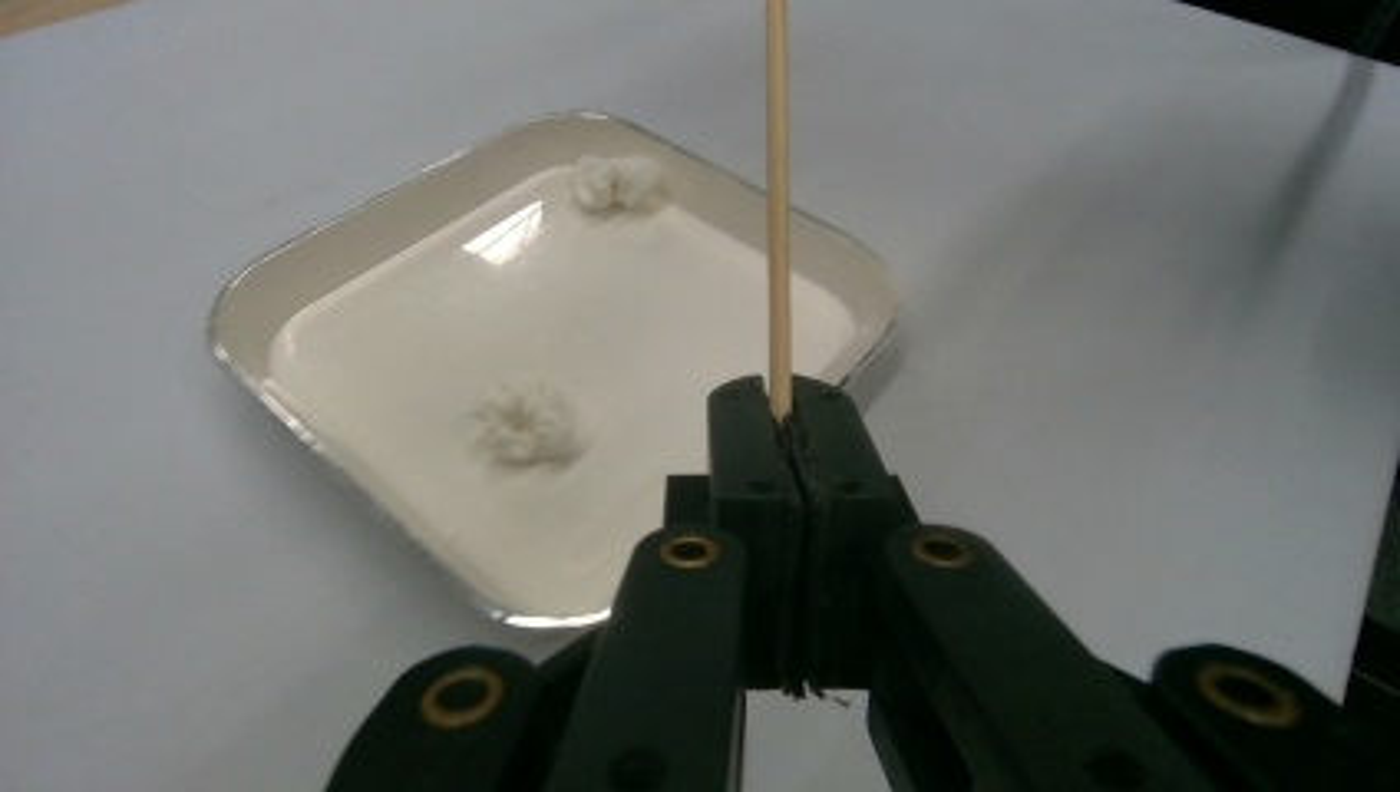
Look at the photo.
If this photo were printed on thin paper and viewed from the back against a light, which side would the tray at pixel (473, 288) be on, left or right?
right
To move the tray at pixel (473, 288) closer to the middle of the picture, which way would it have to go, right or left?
right
